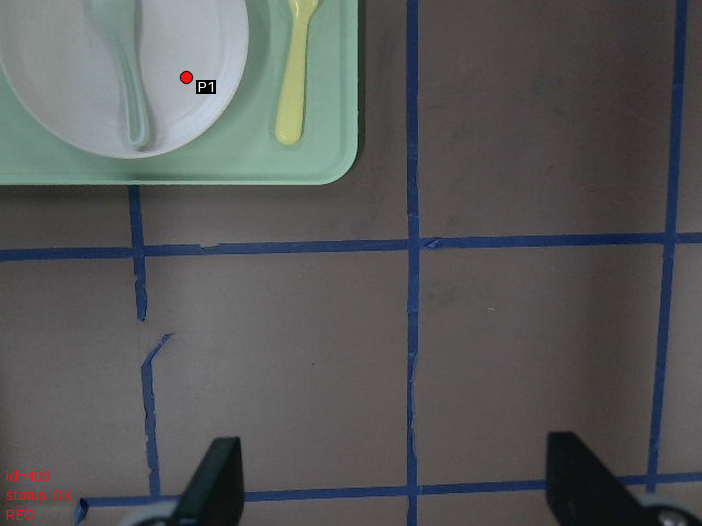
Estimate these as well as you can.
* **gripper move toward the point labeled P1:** 15.4 cm to the left, then 18.6 cm up, then 28.5 cm forward.
